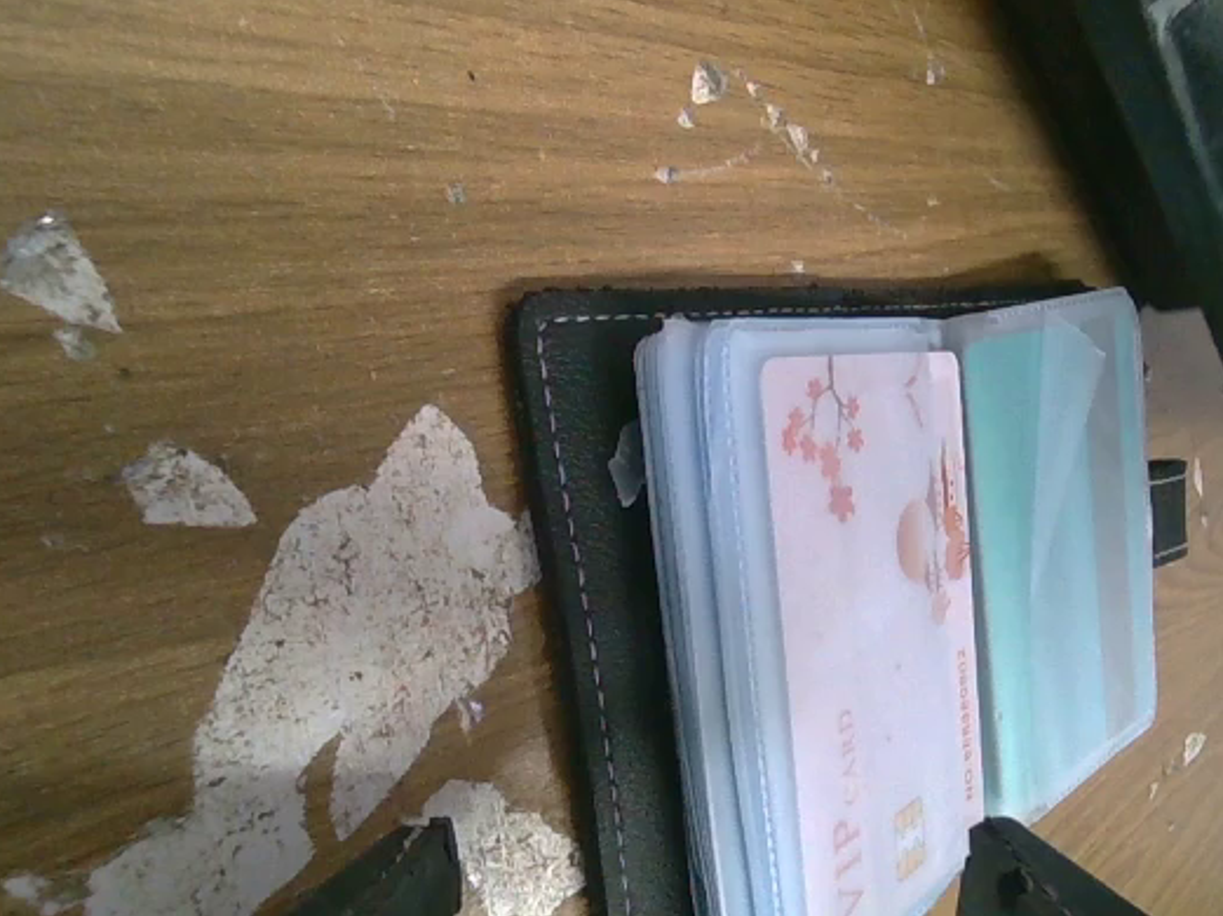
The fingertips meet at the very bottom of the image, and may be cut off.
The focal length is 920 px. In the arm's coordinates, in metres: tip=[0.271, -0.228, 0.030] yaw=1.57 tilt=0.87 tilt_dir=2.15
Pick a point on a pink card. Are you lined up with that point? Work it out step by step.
Pink card: pixel (867, 658)
Spot straight below the gripper: (592, 839)
Offset right in the picture: about 0.043 m
Offset up in the picture: about 0.017 m
Picture right, in the arm's axes = (cos(yaw), sin(yaw)) = (cos(1.57), sin(1.57)) = (0.001, 1.000)
Picture up, in the arm's axes = (-sin(yaw), cos(yaw)) = (-1.000, 0.001)
Move = offset right * picture right + offset up * picture up = 0.043 * (0.001, 1.000) + 0.017 * (-1.000, 0.001) = (-0.017, 0.043) m
Target = tip + move = (0.271, -0.228) + (-0.017, 0.043) = (0.254, -0.185) m
Distance to move = sqrt((-0.017)^2 + 0.043^2) = 0.046 m
Lined up (within 0.02 m)? 0.046 >= 0.02, so no
